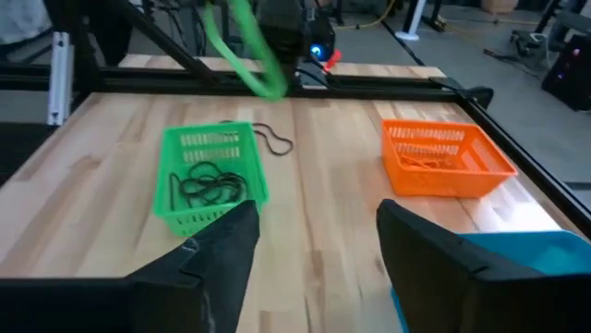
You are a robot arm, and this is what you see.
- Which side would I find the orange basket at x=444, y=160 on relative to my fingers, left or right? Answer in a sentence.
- Aligning the TCP with the orange basket at x=444, y=160 requires a shift to the right.
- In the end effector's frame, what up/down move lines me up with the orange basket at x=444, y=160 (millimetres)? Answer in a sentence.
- In gripper coordinates, the vertical correction needed to align with the orange basket at x=444, y=160 is 105 millimetres down.
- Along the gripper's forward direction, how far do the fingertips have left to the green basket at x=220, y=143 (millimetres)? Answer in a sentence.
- In the gripper's forward direction, the gap from the tips to the green basket at x=220, y=143 measures 305 millimetres.
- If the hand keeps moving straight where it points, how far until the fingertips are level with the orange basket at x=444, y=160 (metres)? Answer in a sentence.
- The approach depth from the fingertips to the orange basket at x=444, y=160 is about 0.348 metres.
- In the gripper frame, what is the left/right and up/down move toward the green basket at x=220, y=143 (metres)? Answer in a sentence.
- Aligning the claw with the green basket at x=220, y=143 in the tool frame takes 0.114 metres to the left and 0.065 metres down.
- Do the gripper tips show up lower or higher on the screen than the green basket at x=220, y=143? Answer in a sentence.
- In the frame, the gripper tips appear lower than the green basket at x=220, y=143.
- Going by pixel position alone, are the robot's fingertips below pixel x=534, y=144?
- Yes.
